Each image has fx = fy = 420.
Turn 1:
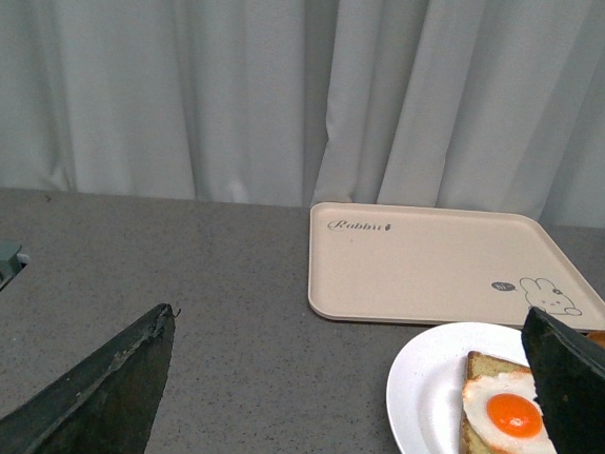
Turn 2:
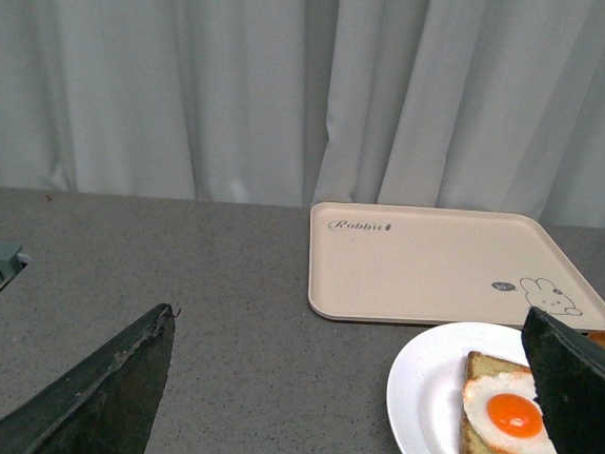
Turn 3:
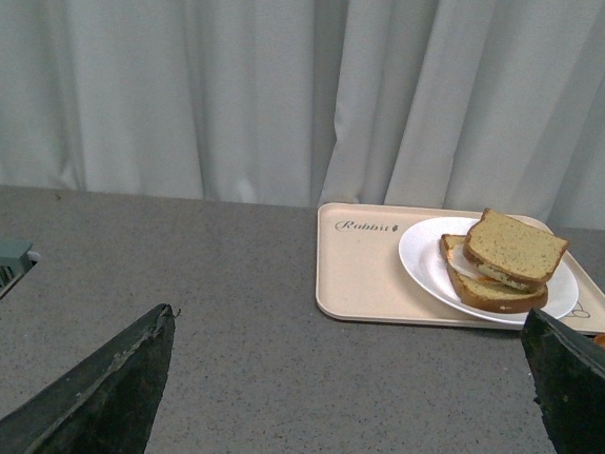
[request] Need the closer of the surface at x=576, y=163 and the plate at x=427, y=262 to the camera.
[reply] The plate at x=427, y=262
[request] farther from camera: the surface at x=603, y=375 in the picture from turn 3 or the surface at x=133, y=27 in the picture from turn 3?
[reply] The surface at x=133, y=27 in the picture from turn 3
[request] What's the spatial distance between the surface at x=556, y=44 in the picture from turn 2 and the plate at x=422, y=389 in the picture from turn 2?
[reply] About 49.2 cm
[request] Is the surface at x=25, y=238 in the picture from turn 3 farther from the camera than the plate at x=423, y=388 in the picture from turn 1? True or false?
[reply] True
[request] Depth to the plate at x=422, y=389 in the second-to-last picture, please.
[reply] About 39.1 cm
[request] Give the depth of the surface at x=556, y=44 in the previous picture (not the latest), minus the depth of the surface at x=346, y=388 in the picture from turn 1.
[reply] 16.2 cm
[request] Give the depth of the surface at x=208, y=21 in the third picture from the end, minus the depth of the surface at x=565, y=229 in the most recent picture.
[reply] -14.9 cm
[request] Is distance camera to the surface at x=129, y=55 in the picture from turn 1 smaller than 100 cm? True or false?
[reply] True
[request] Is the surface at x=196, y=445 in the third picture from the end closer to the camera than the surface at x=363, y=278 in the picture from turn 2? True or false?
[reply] True
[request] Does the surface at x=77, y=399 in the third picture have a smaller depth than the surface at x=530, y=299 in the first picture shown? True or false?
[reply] True
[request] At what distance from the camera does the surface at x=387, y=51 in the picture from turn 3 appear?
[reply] About 58.1 cm
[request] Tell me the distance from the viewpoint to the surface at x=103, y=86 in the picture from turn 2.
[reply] About 61.6 cm
